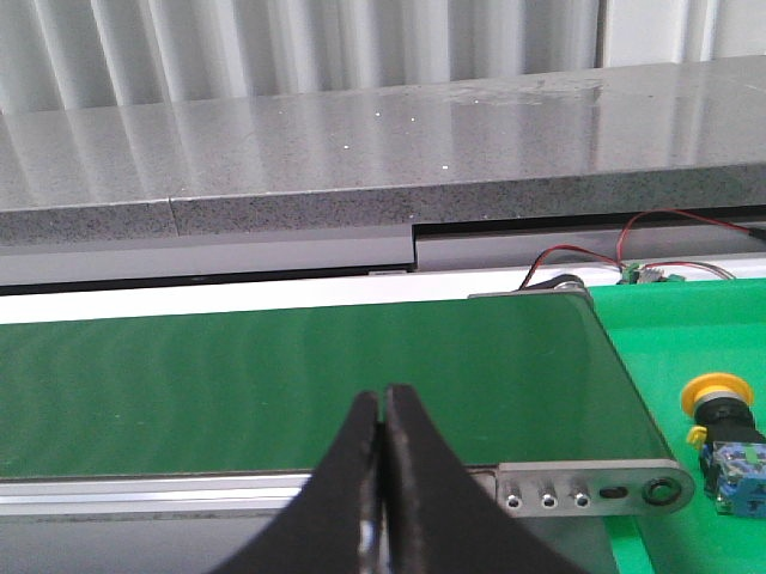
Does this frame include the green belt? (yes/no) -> Yes
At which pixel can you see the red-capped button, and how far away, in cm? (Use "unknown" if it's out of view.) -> unknown
